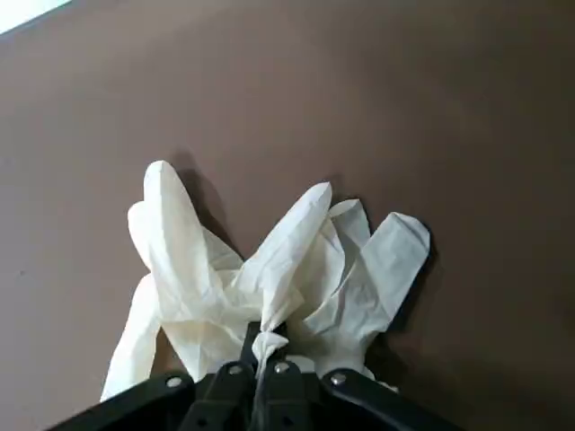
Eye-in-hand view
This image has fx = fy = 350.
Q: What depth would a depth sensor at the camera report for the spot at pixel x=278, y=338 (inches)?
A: Roughly 5.2 in.
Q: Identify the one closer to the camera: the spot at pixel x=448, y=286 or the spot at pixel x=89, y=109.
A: The spot at pixel x=448, y=286.
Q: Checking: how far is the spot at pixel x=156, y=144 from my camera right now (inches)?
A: Roughly 7.5 in.
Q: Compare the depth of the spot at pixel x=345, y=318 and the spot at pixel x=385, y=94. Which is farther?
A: The spot at pixel x=385, y=94.
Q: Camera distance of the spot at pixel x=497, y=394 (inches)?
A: Roughly 6.1 in.
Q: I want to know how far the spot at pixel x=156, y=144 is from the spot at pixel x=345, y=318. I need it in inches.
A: Roughly 5.3 in.
